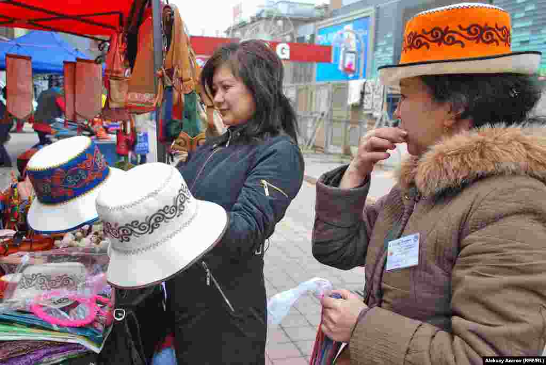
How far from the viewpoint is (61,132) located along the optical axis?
814 centimetres

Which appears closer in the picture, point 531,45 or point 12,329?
point 12,329

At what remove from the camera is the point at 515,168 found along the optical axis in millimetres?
938

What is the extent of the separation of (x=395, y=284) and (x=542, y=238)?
34 cm

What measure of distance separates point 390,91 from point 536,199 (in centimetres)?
1172

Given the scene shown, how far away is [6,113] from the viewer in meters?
4.98

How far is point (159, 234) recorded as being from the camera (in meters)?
1.07

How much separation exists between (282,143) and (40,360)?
3.34 ft

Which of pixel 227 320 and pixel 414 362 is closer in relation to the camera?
pixel 414 362

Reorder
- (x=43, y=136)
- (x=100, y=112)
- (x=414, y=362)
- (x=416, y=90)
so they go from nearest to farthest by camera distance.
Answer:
(x=414, y=362) < (x=416, y=90) < (x=100, y=112) < (x=43, y=136)

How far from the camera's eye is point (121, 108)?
370 cm

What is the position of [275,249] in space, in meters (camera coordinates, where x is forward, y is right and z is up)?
(5.29, 0.03, -0.81)

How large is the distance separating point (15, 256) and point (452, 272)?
5.96ft

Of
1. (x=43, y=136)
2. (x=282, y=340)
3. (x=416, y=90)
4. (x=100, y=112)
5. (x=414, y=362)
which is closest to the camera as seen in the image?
(x=414, y=362)

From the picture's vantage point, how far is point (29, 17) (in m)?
3.66

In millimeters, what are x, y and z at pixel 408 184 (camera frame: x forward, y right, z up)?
(1206, 370, -4)

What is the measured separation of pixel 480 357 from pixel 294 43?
15763 mm

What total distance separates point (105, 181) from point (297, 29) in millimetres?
31729

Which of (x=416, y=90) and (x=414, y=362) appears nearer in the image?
(x=414, y=362)

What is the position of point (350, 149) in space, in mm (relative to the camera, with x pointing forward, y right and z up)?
(12516, 2203, 939)

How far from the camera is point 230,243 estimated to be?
1264 mm

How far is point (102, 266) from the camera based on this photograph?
1.72 meters

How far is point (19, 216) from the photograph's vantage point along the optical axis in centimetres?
243
